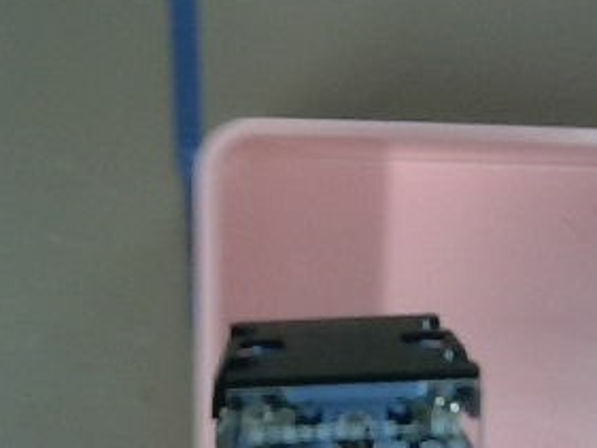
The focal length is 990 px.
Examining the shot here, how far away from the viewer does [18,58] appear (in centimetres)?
33.1

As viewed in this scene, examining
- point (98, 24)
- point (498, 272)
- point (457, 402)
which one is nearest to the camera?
point (457, 402)

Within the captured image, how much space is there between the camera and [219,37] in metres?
0.338

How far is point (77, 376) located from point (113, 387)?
0.013 meters

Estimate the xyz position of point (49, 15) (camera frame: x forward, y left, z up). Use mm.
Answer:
(331, 83, 69)

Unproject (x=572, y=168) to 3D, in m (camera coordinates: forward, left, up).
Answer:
(0.357, -0.097, 0.019)

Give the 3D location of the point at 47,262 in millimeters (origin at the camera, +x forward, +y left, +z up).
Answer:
(337, 86, -13)

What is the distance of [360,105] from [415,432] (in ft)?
0.784

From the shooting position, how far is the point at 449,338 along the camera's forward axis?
133 mm

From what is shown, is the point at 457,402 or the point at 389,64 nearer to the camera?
the point at 457,402

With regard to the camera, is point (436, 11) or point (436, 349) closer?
point (436, 349)

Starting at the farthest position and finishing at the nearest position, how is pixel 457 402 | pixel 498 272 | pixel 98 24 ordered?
pixel 498 272
pixel 98 24
pixel 457 402

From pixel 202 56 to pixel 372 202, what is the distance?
77mm

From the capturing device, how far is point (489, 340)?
357 mm

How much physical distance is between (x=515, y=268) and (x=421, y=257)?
0.113ft

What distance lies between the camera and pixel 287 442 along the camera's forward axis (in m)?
0.115

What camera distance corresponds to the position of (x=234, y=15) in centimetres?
33.9

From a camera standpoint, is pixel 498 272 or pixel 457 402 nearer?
pixel 457 402

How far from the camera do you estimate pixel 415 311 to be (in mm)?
352

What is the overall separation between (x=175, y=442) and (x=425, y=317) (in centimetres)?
22.3

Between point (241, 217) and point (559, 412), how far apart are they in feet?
0.452

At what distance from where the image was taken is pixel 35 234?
33.5 centimetres

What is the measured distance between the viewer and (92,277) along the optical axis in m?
0.339
